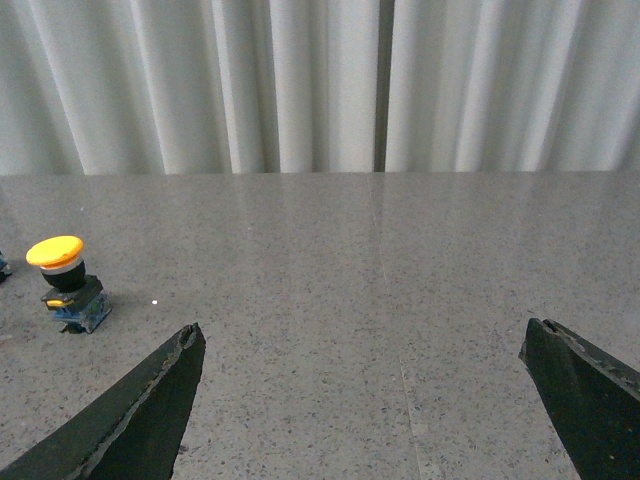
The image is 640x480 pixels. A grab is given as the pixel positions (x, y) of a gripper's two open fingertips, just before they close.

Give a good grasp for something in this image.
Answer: [[24, 294], [106, 266]]

